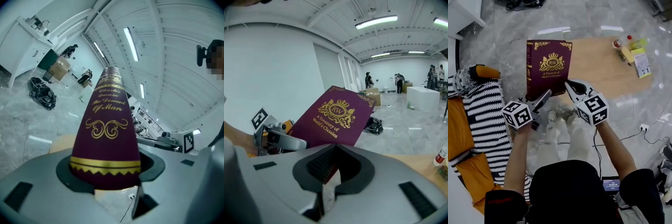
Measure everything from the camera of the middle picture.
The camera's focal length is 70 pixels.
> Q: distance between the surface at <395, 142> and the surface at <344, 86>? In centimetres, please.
Roughly 281.3cm.
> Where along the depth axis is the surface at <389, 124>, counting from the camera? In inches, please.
I'd say 44.9in.
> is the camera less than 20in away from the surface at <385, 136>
no
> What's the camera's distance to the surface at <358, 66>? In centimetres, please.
422.6cm, roughly.
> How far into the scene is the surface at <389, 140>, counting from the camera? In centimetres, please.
Depth: 80.7cm.
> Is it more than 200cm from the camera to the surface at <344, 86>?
yes
